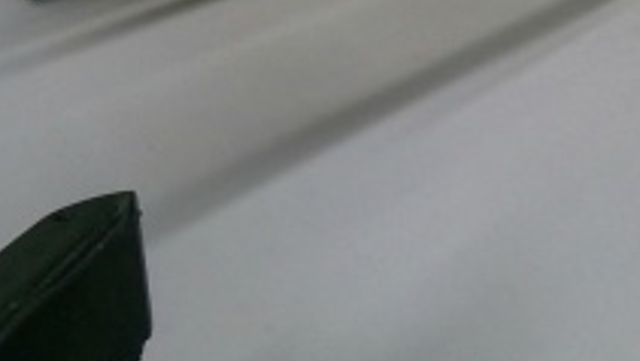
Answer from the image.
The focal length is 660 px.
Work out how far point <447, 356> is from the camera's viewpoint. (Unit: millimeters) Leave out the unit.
137
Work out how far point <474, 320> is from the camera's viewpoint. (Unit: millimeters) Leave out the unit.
143
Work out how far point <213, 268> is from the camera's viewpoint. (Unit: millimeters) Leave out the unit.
148
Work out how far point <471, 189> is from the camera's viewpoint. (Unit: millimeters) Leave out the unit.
166
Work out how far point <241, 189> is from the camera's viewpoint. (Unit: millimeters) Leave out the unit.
163
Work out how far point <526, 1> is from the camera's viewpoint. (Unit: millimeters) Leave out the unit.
221
